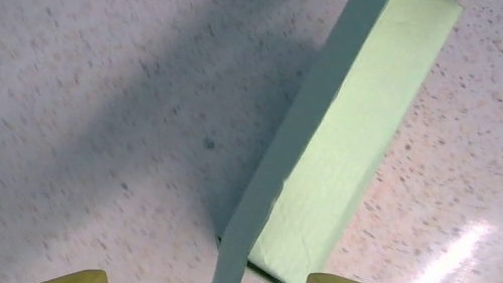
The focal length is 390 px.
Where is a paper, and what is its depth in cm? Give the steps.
Location: (303, 195)
Edges: (291, 105), (383, 154)
Size in pixels = √((383 − 291)² + (154 − 105)²) = 104 px
Actual size ≈ 4.4 cm
Distance = focal length × actual size / size in pixels = 390 × 4.4 / 104 = 16.5 cm
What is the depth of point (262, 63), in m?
0.280
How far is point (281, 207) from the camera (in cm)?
15.3
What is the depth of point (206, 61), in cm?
28.1
